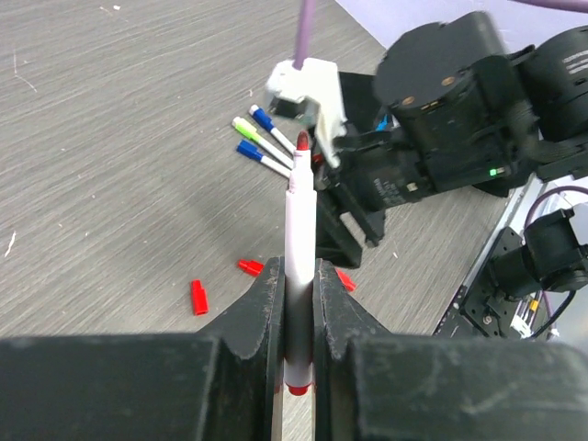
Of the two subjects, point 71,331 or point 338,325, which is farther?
point 71,331

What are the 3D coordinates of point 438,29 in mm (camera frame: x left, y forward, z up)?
(-79, 214, 104)

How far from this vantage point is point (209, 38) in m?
0.58

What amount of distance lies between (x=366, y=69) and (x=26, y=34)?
493mm

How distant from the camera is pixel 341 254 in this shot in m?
0.33

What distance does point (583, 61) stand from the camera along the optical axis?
0.732ft

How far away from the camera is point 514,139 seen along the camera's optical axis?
0.778 feet

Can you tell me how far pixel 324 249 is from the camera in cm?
34.2

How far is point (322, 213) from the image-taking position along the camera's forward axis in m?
0.30

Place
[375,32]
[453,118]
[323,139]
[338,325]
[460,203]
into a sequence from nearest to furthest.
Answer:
[338,325]
[453,118]
[323,139]
[460,203]
[375,32]

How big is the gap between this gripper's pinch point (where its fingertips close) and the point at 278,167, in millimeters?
366

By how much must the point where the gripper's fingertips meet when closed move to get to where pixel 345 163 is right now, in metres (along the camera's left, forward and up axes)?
(-0.038, 0.144, 0.060)

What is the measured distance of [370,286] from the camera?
0.48m

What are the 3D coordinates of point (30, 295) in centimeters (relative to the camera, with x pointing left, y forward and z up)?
(22.8, 34.5, -6.5)

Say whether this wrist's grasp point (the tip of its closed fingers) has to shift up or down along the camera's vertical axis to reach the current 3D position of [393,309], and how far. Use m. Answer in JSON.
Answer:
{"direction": "down", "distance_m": 0.089}

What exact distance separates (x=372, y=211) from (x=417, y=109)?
11.7 cm

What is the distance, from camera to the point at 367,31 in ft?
2.45

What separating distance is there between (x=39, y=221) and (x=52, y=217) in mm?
12

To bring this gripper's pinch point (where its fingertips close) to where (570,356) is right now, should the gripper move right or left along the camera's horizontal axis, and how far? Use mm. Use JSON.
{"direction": "right", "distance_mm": 24}

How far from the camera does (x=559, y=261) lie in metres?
0.45

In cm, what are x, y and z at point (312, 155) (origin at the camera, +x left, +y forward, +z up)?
(-1.4, 29.8, 4.9)

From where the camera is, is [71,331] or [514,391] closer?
[514,391]

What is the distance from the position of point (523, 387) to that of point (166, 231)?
16.31 inches

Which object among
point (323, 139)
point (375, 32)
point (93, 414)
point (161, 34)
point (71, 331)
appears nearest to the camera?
point (93, 414)

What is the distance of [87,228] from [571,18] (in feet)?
2.37

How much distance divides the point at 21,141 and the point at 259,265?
27.2 cm

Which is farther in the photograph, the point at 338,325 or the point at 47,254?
the point at 47,254
